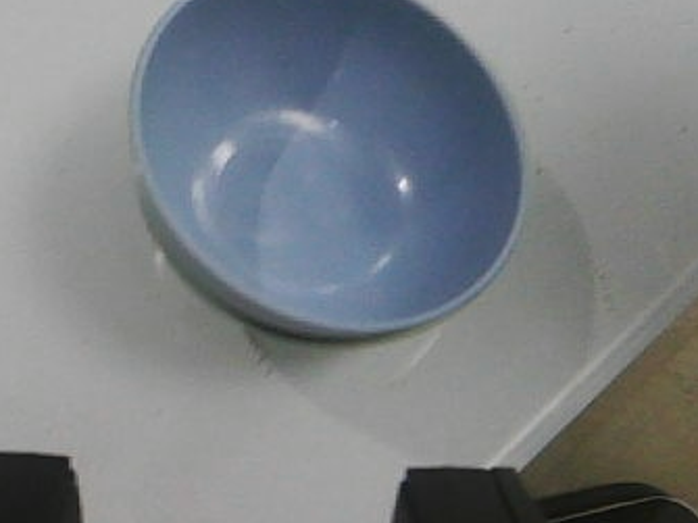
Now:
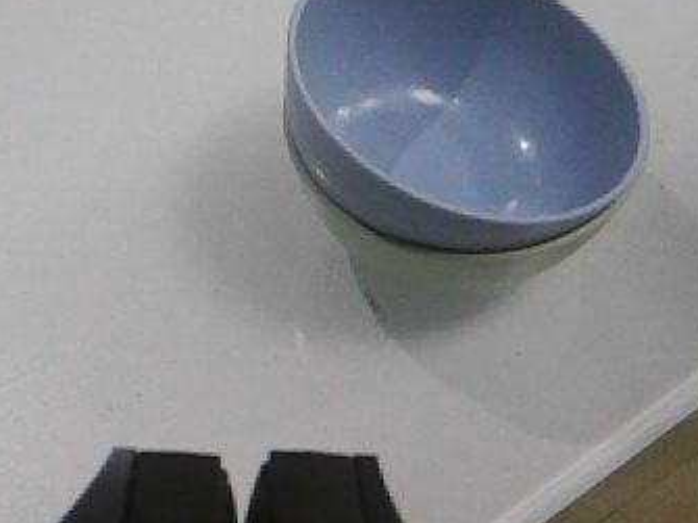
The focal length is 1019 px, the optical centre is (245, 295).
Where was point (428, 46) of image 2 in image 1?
[287, 48]
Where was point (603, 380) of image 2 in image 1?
[481, 398]
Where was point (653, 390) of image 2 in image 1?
[528, 403]
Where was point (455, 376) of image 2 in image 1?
[340, 411]
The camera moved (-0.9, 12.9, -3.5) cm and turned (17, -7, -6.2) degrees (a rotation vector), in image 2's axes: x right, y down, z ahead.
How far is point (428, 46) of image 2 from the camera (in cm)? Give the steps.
Match in image 1: (287, 48)
Lens distortion: small
With the camera's turn undone = (287, 48) rotated by (-17, 7, 6.2) degrees = (421, 366)
Parallax in y = 366 - 46 = 320 px
Pixels from centre = 366 - 295 = 71 px
Depth = (focal length * move down - pixels from centre * move ahead) / parallax = (1019 * 12.9 - 71 * (-3.5)) / 320 = (13145.1 - (-248.5)) / 320 = 13393.6 / 320 = 41.9 cm
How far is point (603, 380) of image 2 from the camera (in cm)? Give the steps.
Match in image 1: (481, 398)
Lens distortion: small
With the camera's turn undone = (481, 398) rotated by (-17, 7, 6.2) degrees = (612, 770)
Parallax in y = 770 - 380 = 390 px
Pixels from centre = 770 - 295 = 475 px
Depth = (focal length * move down - pixels from centre * move ahead) / parallax = (1019 * 12.9 - 475 * (-3.5)) / 390 = (13145.1 - (-1662.5)) / 390 = 14807.6 / 390 = 38.0 cm
